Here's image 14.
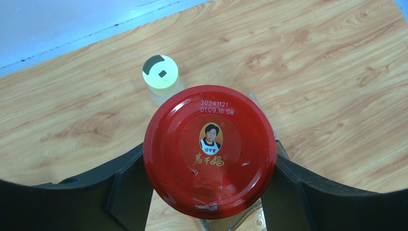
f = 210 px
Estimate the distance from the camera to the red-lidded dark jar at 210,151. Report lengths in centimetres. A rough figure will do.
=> 10
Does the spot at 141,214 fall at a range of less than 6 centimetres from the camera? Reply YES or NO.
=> NO
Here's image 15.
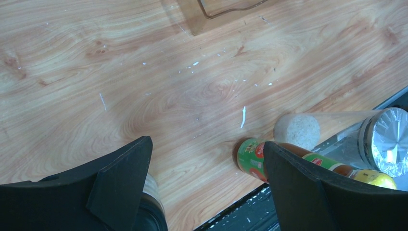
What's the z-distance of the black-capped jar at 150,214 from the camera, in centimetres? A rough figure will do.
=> 17
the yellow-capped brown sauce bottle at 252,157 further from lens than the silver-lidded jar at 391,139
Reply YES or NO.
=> YES
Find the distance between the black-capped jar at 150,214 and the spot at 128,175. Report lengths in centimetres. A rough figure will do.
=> 8
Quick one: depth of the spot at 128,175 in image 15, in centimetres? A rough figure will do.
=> 11
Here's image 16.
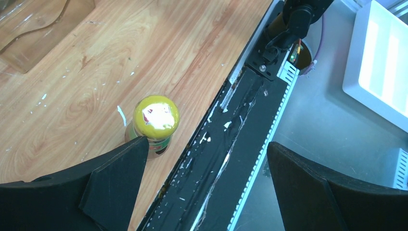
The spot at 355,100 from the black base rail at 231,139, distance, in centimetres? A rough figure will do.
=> 35
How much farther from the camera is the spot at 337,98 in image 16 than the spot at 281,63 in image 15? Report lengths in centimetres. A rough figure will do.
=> 14
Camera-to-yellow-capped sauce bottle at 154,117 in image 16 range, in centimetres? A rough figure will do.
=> 15
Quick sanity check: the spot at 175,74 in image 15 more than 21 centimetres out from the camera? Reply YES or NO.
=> YES
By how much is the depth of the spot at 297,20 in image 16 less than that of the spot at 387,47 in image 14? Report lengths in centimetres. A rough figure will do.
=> 10
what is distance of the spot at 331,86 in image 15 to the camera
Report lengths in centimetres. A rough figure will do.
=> 38
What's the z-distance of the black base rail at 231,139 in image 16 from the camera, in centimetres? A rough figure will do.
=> 37
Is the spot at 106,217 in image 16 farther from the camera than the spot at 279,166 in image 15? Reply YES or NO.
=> NO
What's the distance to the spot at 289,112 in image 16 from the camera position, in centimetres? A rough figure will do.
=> 43
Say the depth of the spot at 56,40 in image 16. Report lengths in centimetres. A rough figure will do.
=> 31
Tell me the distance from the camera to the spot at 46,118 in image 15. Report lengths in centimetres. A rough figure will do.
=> 24
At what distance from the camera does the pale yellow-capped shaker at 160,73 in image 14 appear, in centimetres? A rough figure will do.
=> 27
